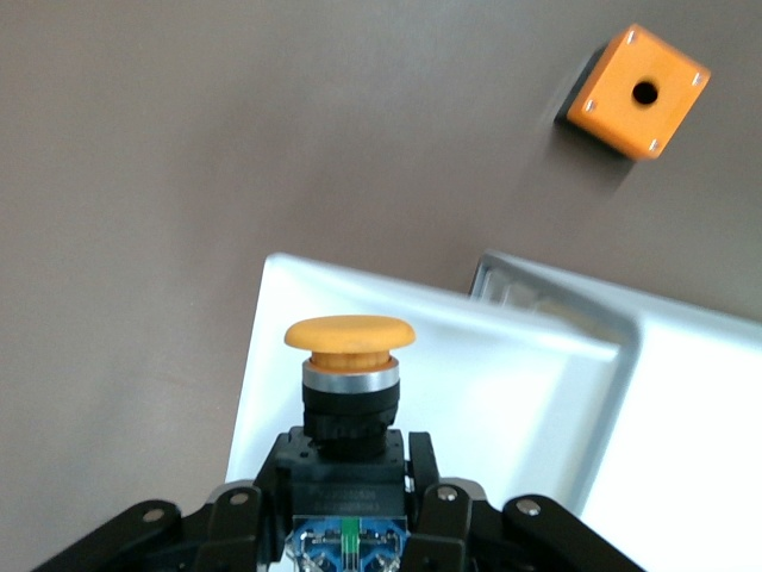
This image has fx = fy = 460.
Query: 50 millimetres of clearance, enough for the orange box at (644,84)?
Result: nope
